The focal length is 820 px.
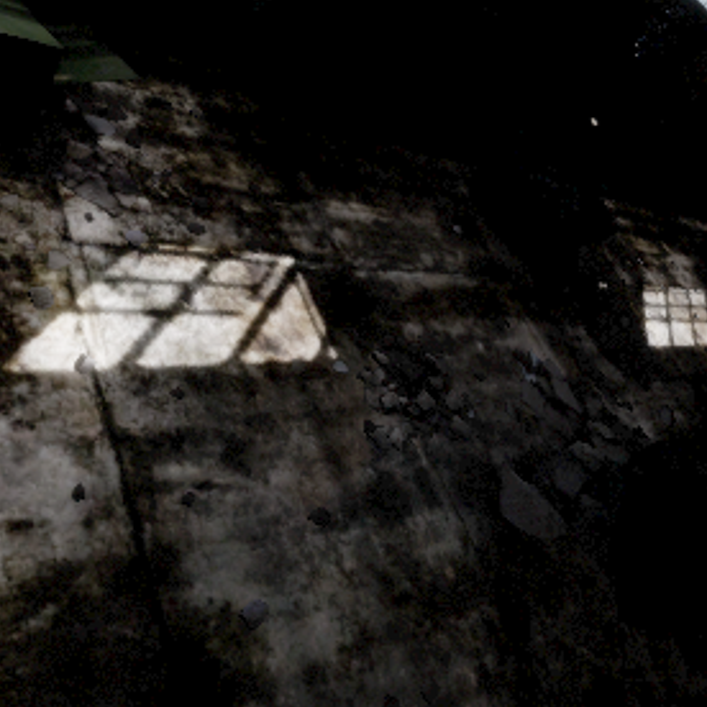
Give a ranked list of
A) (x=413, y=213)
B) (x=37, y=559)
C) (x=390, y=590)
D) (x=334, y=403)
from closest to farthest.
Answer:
(x=37, y=559)
(x=390, y=590)
(x=334, y=403)
(x=413, y=213)

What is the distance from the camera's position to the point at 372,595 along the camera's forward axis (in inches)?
263

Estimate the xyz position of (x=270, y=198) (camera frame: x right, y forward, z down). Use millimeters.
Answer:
(-845, 8745, -1661)

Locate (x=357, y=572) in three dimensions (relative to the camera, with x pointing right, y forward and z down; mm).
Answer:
(90, 6721, 1581)

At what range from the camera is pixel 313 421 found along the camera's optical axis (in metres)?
7.33

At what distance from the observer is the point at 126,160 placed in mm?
7809

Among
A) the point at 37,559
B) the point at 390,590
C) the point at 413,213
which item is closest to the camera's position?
the point at 37,559

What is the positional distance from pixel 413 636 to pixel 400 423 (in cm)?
191

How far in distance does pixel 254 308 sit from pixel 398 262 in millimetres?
2333

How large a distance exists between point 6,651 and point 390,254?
5.53 meters

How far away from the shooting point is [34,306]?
6.39 metres

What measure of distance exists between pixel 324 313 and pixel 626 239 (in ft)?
26.9

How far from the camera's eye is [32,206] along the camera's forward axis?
6896 mm

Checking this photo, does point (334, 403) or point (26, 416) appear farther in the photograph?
point (334, 403)

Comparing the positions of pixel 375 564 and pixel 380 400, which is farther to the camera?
pixel 380 400

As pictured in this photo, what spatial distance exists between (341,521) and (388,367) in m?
1.84

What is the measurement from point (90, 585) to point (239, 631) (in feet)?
3.24

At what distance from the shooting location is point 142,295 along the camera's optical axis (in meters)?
7.02

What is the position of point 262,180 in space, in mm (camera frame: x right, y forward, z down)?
(-942, 8848, -1874)

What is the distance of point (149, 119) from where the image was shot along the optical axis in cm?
834

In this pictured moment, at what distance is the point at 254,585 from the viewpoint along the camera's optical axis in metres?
6.18

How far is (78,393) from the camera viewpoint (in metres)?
6.22
